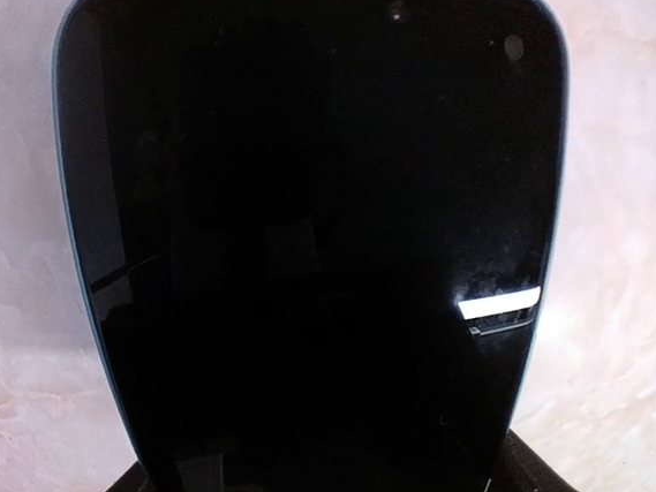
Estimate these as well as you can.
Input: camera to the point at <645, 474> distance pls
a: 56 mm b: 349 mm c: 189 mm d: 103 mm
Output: c
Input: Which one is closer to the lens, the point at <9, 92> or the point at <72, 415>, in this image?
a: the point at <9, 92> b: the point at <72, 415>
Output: a
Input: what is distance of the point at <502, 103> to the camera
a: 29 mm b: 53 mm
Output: b
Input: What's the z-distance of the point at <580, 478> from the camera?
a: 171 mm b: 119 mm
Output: a
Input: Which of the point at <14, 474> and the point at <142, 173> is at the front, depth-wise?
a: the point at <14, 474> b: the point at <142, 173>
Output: b
